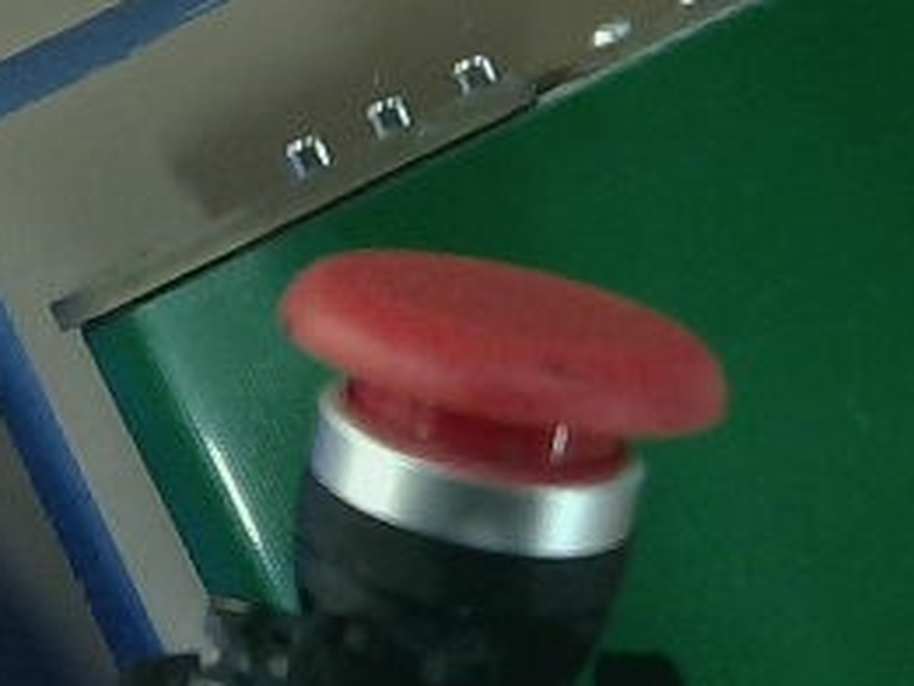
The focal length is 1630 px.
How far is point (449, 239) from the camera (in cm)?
25.7
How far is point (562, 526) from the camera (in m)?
0.141
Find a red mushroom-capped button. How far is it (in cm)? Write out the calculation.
Location: (495, 369)
Opposite edges: (285, 320), (714, 419)
Size in pixels = √((714 − 285)² + (419 − 320)²) = 440 px
True size ≈ 4.0 cm
Distance from the camera = focal length × true size ÷ size in pixels = 1630 × 4.0 ÷ 440 = 14.8 cm
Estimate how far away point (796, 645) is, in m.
0.253
